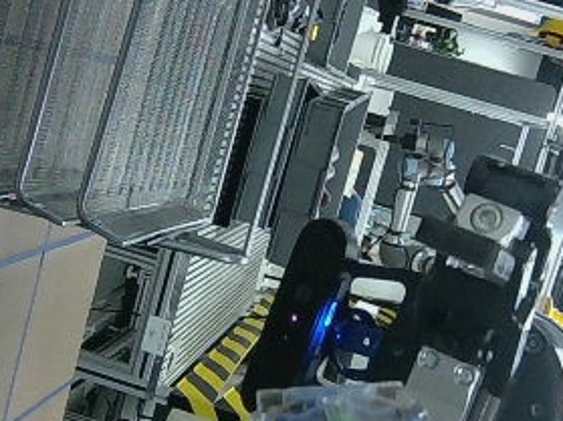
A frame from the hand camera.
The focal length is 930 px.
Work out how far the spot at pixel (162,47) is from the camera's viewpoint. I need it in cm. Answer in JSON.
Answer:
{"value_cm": 84.9}
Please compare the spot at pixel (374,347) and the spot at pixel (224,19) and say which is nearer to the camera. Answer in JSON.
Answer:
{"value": "spot at pixel (374,347)"}
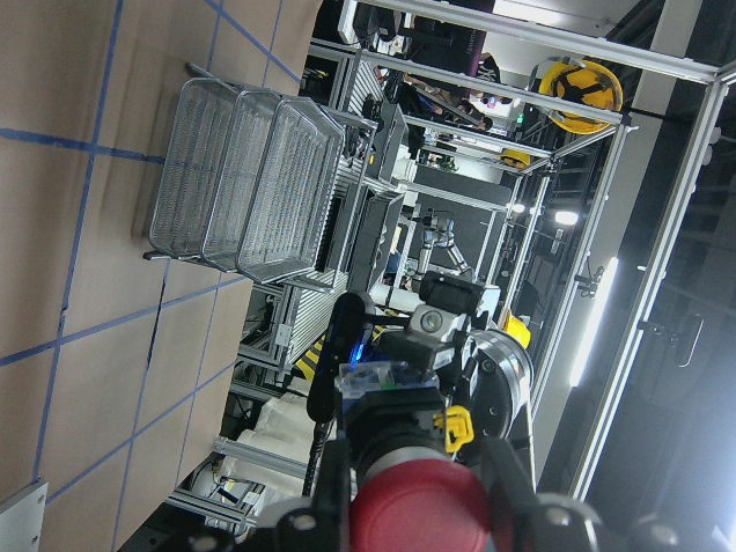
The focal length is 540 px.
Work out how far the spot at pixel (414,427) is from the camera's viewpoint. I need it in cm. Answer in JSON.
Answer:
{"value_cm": 16.8}
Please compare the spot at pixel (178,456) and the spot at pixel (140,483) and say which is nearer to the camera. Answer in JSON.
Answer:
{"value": "spot at pixel (140,483)"}
